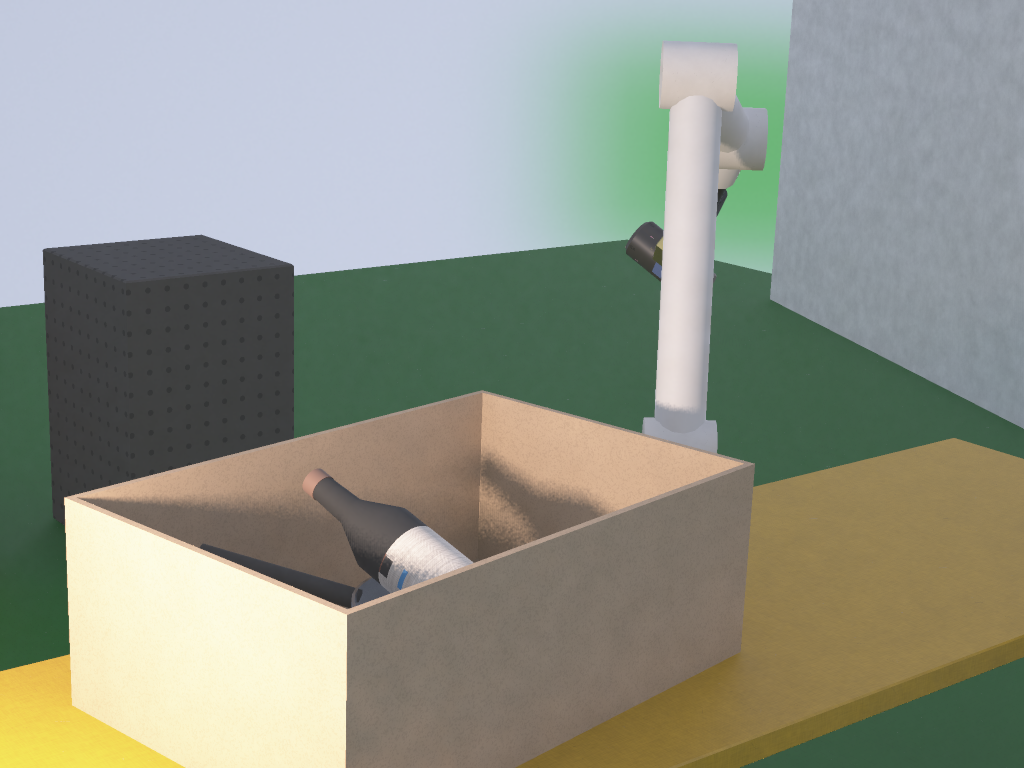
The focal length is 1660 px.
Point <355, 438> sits 188 centimetres from the camera.
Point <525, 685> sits 156 centimetres from the camera.
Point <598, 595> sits 162 centimetres from the camera.
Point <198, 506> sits 173 centimetres from the camera.
